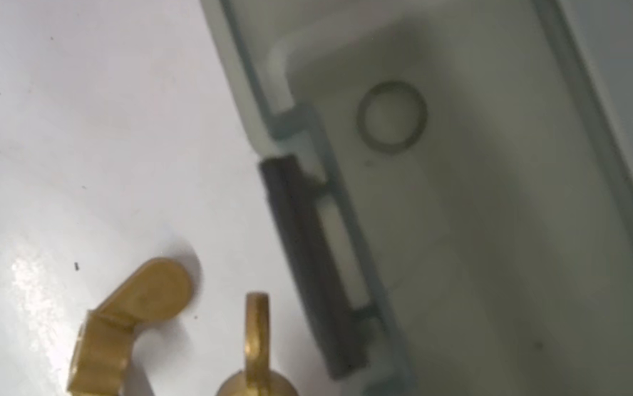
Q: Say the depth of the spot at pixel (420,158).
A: 112 mm
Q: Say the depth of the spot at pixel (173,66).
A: 120 mm
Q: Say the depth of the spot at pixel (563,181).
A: 108 mm
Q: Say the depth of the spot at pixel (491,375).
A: 104 mm
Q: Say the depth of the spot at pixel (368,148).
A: 113 mm
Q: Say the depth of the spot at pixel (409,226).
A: 110 mm
